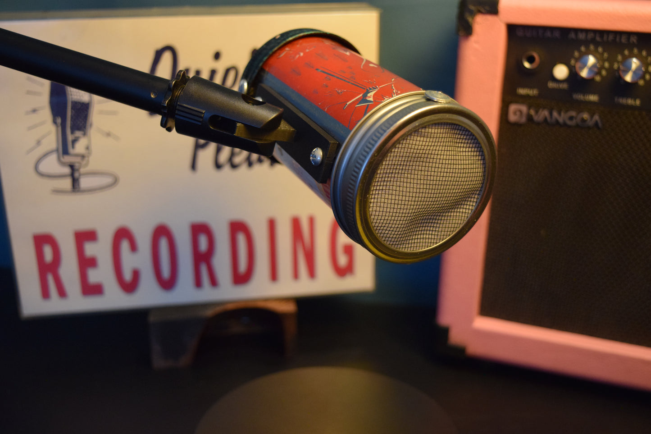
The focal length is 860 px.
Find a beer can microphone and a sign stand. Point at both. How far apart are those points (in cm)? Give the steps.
Beer can microphone: pixel (376, 144), depth ≈ 40.1 cm
Sign stand: pixel (194, 321), depth ≈ 67.2 cm
Offset in the image plane ≈ 17.1 cm
Depth offset = 67.2 - 40.1 = 27.1 cm
Distance = √(offset in the image plane² + depth offset²) = √(17.1² + 27.1²) = 32.0 cm
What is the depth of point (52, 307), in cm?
69.1
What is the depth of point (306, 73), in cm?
47.9
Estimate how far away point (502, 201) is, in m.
0.611
